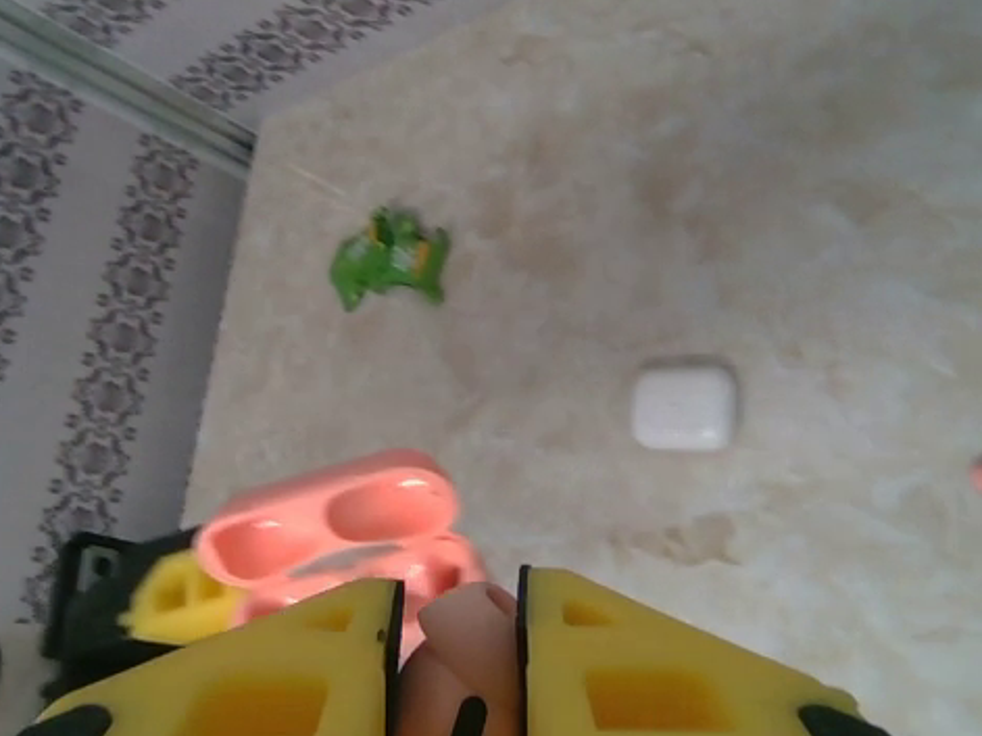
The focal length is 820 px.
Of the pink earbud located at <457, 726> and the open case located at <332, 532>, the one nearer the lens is the pink earbud.
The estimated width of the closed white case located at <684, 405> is 5.6 cm.
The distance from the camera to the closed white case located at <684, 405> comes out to 44.0 cm.
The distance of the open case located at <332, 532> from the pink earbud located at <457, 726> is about 10.5 cm.
